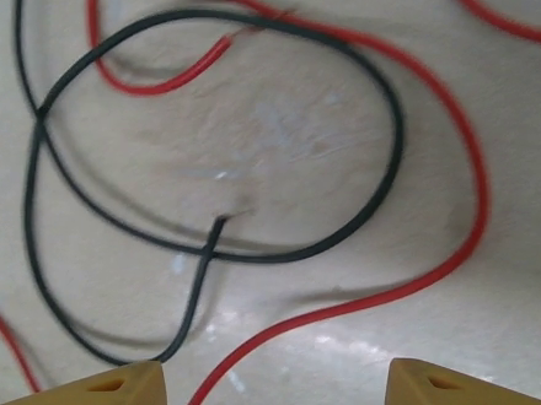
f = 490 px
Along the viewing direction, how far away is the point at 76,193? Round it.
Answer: 17 cm or so.
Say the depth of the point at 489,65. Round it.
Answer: Around 12 cm.
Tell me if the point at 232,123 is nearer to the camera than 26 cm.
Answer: Yes
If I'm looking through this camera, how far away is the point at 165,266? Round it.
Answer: It's 17 cm away.
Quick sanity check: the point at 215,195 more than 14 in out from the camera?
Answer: No
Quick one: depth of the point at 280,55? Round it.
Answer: Around 14 cm.
